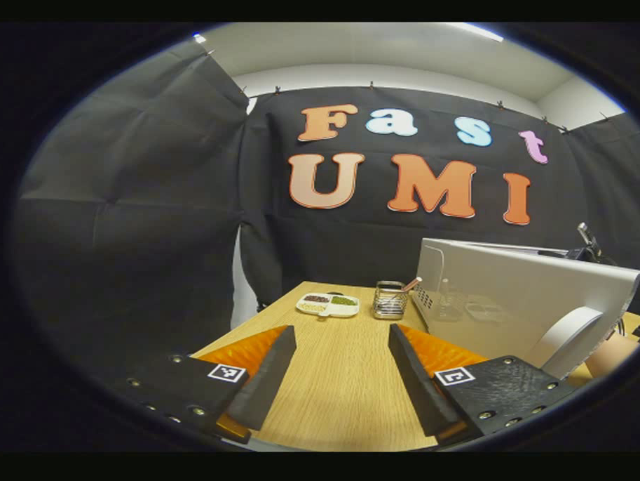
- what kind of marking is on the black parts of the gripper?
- each side has a square black and white marker on it.
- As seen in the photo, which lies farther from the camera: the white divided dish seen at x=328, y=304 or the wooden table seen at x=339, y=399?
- The white divided dish.
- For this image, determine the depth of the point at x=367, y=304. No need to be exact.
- 653 millimetres.
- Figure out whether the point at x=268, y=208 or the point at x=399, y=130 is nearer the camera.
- The point at x=399, y=130.
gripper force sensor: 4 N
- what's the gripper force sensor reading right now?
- the gripper force sensor reads 4 N.
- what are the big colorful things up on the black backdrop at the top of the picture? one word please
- letters
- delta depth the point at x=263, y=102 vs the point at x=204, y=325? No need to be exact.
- 216 millimetres.
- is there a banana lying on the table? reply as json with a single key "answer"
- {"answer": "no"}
